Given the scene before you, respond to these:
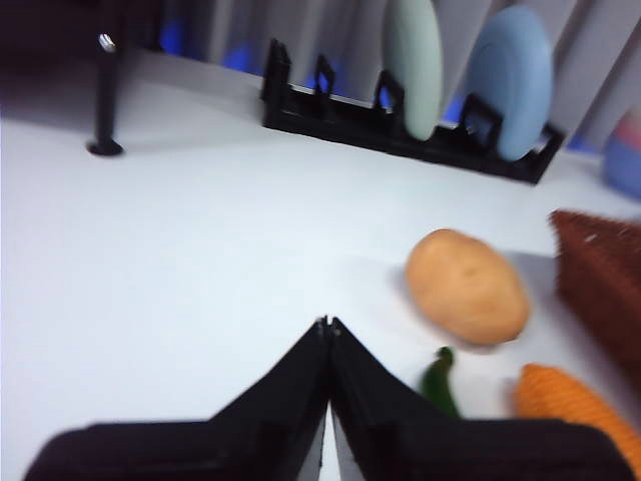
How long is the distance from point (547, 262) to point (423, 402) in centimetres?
43.3

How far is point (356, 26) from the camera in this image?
71.2 cm

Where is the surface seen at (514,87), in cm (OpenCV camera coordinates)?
(23.2, -19.1, 56.9)

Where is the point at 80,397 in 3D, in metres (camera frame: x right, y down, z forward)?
(-0.114, 0.072, 0.211)

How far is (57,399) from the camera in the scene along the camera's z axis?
20.8 cm

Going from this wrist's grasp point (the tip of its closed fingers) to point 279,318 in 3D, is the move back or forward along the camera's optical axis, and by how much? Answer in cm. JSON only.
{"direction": "forward", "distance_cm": 15.7}

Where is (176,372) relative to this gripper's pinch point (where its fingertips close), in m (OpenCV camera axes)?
(-0.078, 0.041, 0.103)

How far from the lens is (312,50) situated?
72.5 cm

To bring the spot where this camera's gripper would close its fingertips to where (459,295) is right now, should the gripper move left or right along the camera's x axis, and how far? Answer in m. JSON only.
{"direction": "right", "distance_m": 0.084}

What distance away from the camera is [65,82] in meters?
0.488

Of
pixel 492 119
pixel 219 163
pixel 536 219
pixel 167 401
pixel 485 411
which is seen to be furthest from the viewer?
pixel 492 119

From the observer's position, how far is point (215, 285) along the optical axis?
29.8cm

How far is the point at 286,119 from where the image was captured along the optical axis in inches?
21.60

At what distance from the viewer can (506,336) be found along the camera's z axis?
29.3 centimetres

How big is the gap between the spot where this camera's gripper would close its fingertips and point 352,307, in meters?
0.189

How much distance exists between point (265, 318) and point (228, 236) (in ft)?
0.285

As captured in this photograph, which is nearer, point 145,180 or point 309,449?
point 309,449

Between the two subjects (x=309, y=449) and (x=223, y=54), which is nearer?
(x=309, y=449)

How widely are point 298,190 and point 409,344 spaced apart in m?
0.197

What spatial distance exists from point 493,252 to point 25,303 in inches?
11.23

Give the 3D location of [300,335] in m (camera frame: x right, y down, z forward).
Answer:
(-0.017, 0.059, 0.283)

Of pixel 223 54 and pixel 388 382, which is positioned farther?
pixel 223 54

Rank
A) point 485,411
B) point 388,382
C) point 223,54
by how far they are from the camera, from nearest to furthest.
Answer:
point 388,382 < point 485,411 < point 223,54

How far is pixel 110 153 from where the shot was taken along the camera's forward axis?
39.4 centimetres

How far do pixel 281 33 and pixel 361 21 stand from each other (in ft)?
0.406

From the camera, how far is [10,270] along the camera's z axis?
0.855ft

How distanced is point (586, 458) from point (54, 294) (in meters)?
0.273
